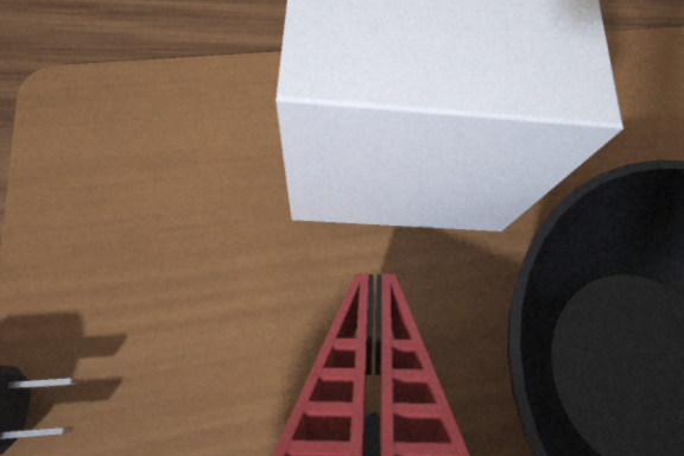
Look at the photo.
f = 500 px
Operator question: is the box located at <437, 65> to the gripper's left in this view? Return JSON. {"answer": false}
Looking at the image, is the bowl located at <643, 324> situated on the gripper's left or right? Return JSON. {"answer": "right"}
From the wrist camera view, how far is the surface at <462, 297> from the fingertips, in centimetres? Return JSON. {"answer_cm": 4}
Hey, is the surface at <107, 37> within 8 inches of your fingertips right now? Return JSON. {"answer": true}
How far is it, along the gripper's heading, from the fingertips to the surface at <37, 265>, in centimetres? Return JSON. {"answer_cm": 1}
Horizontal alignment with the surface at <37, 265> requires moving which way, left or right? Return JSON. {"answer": "left"}
